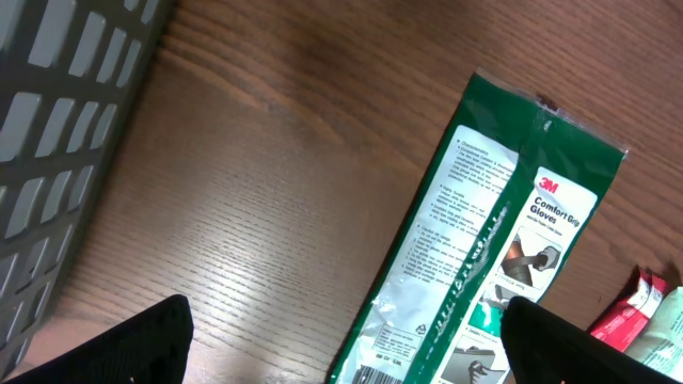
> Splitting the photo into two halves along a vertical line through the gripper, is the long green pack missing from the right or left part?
left
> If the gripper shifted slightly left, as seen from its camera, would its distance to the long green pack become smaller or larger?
larger
